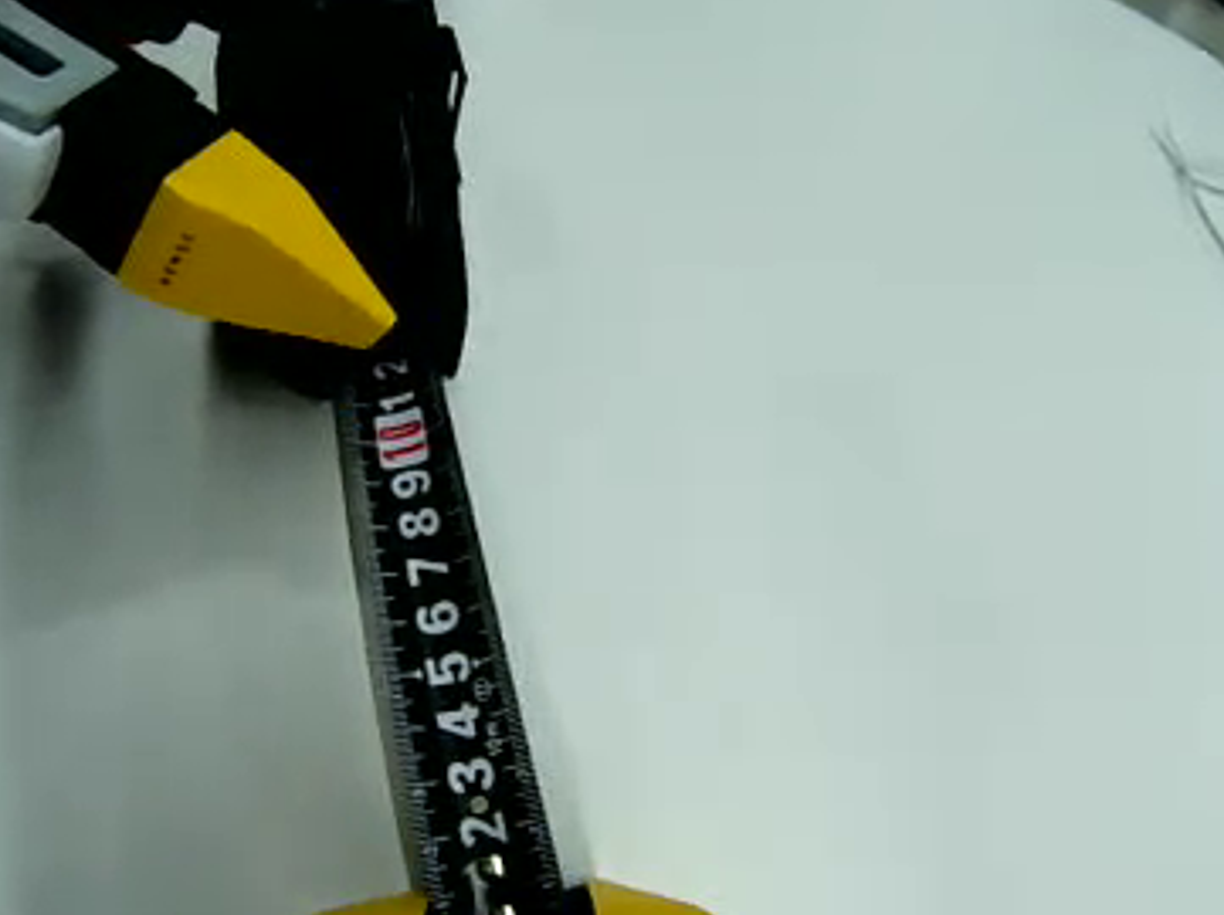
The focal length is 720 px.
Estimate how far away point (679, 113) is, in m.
0.20
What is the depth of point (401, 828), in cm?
12.4
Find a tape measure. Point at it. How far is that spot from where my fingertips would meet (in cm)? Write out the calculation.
Where the fingertips would meet: at (531, 859), depth ≈ 12.5 cm
Tape measure: at (452, 723), depth ≈ 11.4 cm
Forward = object depth - fingertip depth = 11.4 - 12.5 = -1.1 cm
Right of the fingertips ≈ -1.3 cm
Down from the fingertips ≈ -3.1 cm
Total distance = √(forward² + right² + down²) = √((-1.1)² + (-1.3)² + (-3.1)²) = 3.5 cm
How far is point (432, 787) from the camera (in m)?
0.11
